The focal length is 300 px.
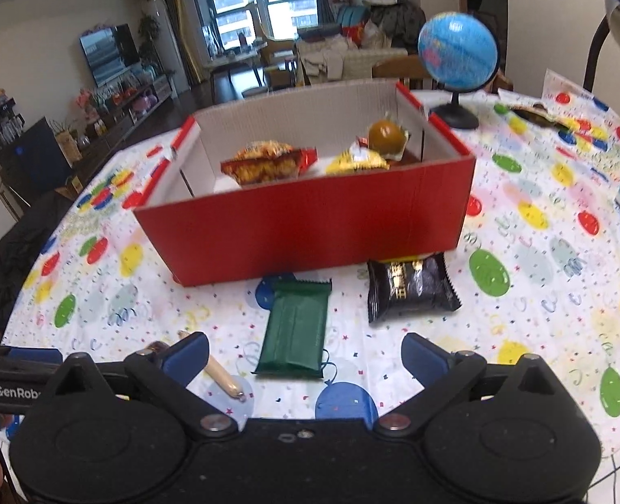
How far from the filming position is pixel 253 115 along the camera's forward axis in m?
0.359

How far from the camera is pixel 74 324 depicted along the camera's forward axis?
27.2cm

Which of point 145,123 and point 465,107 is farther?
point 145,123

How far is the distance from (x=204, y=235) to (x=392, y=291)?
0.154 meters

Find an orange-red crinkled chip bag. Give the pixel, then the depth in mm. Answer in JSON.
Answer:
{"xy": [268, 165], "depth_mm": 315}

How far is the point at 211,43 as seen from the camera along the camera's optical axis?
12.229 feet

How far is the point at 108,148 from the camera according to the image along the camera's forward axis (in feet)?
7.548

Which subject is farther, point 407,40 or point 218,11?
point 218,11

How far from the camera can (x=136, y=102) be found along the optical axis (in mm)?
2808

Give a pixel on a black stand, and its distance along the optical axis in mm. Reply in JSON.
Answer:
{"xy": [454, 116], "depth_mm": 445}

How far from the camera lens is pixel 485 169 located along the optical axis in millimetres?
352

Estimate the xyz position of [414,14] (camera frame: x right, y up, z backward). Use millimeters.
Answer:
(671, 1533, -1411)

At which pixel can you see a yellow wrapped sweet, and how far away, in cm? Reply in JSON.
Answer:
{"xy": [355, 161], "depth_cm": 27.2}

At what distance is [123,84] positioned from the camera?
2781 millimetres

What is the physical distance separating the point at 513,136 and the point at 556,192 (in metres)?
0.151

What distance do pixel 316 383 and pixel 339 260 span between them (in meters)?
0.109

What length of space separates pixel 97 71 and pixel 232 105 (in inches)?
139.90

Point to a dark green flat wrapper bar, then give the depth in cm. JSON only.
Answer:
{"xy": [297, 330], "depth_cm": 22.7}

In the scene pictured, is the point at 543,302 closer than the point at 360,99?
Yes

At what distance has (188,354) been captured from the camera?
101 millimetres

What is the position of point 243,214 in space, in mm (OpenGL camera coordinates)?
(-49, 28, -218)
